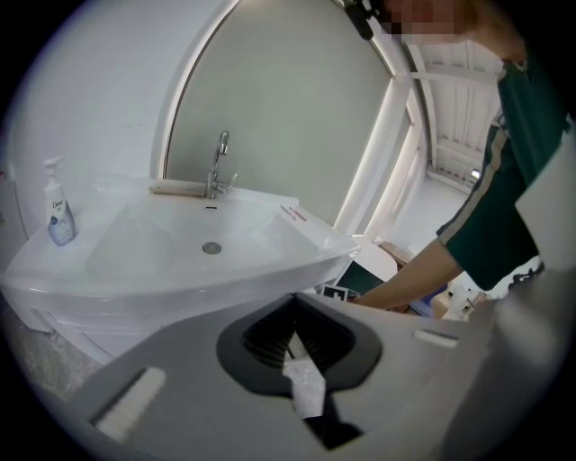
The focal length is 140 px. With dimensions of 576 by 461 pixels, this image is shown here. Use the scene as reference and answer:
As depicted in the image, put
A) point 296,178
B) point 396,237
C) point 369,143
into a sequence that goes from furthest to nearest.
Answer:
point 396,237 → point 369,143 → point 296,178

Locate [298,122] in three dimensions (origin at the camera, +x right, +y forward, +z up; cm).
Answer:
(4.6, 70.2, 66.6)

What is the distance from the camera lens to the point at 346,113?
83.5 cm

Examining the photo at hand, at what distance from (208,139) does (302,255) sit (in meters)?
0.688

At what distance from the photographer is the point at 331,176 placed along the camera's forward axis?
1.108 meters

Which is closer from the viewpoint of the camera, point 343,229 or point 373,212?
point 343,229

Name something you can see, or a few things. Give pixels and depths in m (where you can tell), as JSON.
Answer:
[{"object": "faucet", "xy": [211, 184], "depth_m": 0.463}, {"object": "soap pump bottle", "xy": [59, 212]}]

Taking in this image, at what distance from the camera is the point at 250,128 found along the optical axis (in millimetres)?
592

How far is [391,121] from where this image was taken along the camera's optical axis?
966 millimetres

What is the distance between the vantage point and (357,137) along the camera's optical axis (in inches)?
40.47

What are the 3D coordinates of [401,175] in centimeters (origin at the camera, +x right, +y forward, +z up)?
(175.6, 169.8, 86.9)

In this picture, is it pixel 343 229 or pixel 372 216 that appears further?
pixel 372 216

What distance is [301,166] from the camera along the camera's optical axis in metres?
0.891

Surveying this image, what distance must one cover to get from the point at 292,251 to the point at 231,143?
0.609 meters

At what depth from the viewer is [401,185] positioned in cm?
175.3

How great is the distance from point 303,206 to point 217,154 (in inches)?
30.80

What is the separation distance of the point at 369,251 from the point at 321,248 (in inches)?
45.11

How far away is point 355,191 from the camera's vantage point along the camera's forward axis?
1.346m
